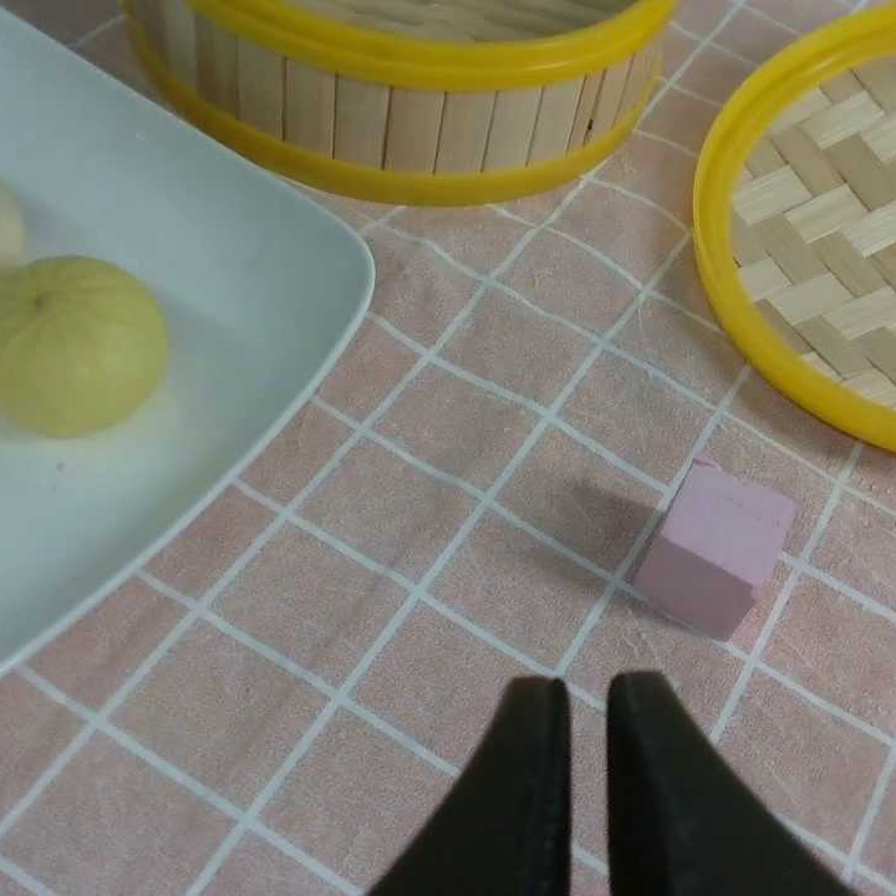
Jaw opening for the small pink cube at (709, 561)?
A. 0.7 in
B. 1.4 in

B

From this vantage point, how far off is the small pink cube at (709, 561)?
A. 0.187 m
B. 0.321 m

B

